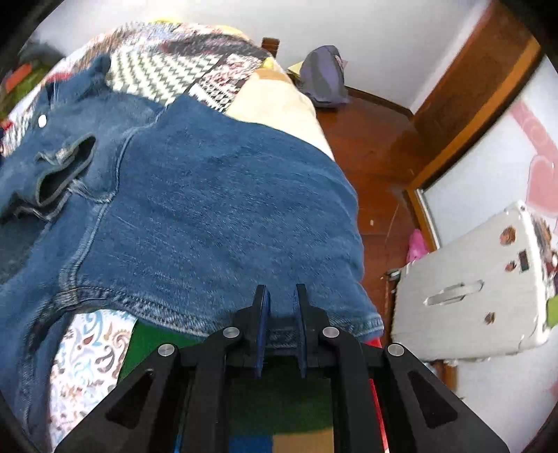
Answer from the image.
dark bag pixel = column 324, row 76
